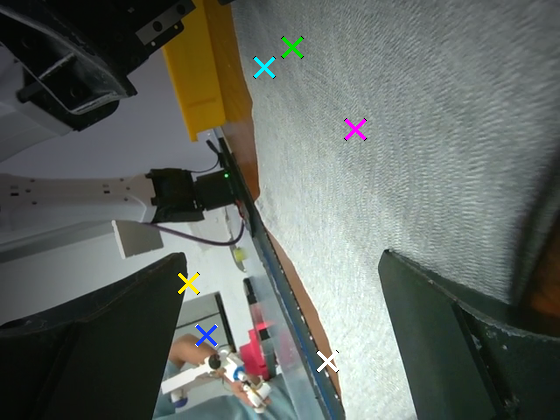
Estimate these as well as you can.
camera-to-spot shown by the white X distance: 35.2 cm
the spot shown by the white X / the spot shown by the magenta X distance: 27.8 cm
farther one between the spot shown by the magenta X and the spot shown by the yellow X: the spot shown by the yellow X
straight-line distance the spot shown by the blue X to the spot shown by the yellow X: 42.3 cm
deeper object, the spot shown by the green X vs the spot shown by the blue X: the spot shown by the blue X
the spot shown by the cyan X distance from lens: 24.5 cm
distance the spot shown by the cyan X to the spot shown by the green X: 6.6 cm
